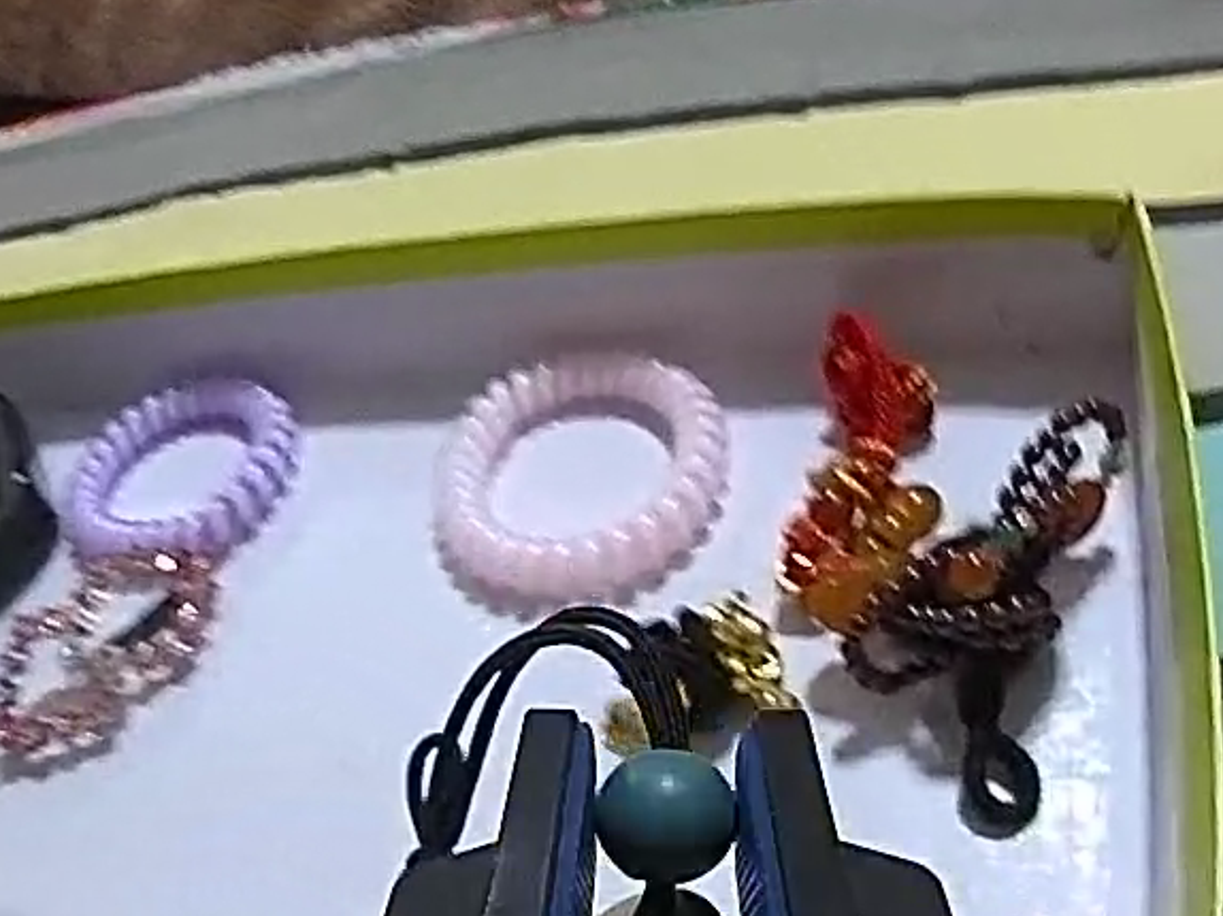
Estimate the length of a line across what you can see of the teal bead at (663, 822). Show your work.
Actual size ≈ 1.2 cm
Edge pixels: (658, 882), (670, 748)
Size in the image = √((670 - 658)² + (882 - 748)²) = 135 px
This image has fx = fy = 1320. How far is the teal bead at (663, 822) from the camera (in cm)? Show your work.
Depth = focal length · actual size / size in the image = 1320 · 1.2 / 135 = 11.7 cm
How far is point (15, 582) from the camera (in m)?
0.240
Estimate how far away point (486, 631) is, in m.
0.206
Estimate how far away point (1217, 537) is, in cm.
18.3
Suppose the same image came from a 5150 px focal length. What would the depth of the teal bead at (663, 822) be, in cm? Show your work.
Depth = focal length · actual size / size in the image = 5150 · 1.2 / 135 = 45.8 cm
